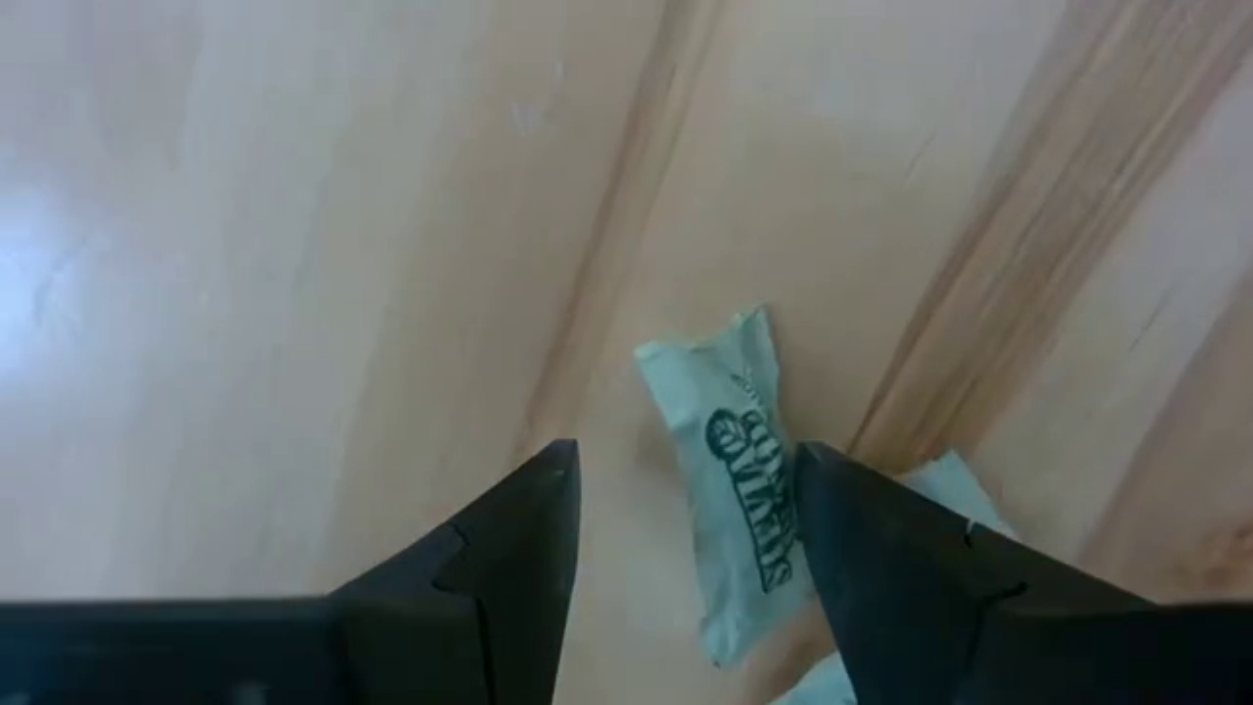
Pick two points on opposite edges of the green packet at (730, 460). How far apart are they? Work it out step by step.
Actual span ≈ 5.5 cm
Edge pixels: (702, 341), (770, 629)
Span in the image = √((770 - 702)² + (629 - 341)²) = 296 px
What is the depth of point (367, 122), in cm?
10.6
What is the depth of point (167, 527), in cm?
13.1
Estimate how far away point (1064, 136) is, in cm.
9.5
